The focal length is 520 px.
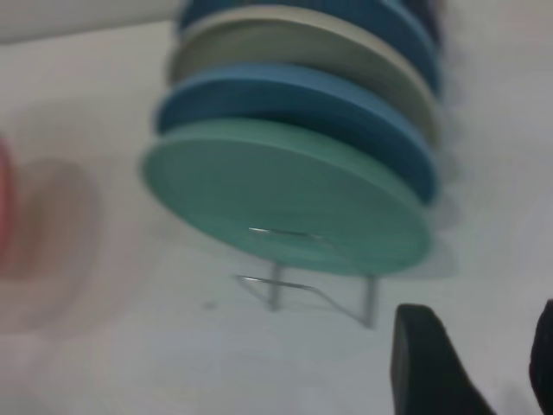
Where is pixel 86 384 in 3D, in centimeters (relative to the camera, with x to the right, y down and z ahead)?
(-17.2, 16.0, 49.2)

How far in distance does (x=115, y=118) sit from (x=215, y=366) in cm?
31.3

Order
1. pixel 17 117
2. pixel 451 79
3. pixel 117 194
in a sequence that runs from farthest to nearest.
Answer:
pixel 17 117
pixel 117 194
pixel 451 79

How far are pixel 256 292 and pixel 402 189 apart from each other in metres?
0.21

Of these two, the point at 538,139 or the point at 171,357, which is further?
the point at 171,357

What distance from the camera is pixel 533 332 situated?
37.4 cm

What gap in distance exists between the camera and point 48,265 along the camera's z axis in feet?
1.84

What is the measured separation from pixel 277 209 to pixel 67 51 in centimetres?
46.1

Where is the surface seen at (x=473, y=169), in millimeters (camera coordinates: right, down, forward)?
(165, -35, 434)

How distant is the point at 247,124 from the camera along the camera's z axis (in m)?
0.28

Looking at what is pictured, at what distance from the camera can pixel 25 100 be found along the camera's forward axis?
0.67 metres

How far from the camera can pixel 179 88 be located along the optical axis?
12.24 inches

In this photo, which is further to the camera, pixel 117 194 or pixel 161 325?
pixel 117 194

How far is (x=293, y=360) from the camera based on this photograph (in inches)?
16.89

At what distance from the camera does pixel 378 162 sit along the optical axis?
30.2cm

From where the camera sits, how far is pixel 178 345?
1.551 feet

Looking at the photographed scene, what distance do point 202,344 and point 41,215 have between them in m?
0.26

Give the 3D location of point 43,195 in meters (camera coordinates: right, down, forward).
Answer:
(-0.260, -0.018, 0.603)

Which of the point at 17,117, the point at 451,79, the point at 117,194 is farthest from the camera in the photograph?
the point at 17,117

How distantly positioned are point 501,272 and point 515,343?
0.171 feet

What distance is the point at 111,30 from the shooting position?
2.184 feet

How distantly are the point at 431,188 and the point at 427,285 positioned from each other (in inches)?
3.91

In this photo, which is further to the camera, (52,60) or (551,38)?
(52,60)
